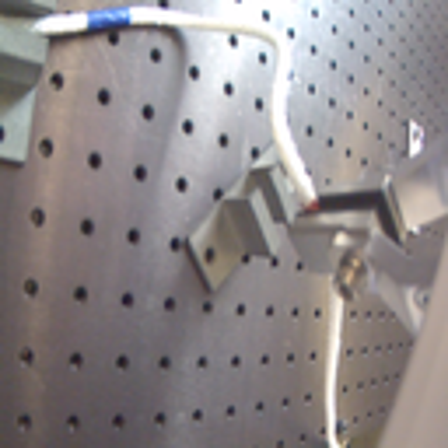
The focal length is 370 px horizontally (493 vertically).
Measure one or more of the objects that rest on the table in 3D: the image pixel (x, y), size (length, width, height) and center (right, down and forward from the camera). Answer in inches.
gray plastic bracket: [246, 218]; [2.8, 1.5, 1.2]; [0.6, -0.1, 8.3] in

